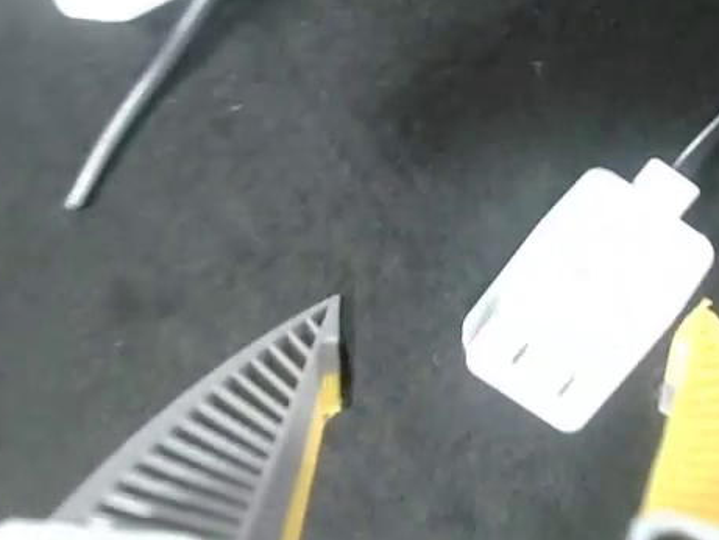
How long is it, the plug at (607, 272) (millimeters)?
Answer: Around 57 mm long.
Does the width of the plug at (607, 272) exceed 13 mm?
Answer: Yep.
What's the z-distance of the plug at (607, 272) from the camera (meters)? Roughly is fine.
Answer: Maybe 0.14 m.
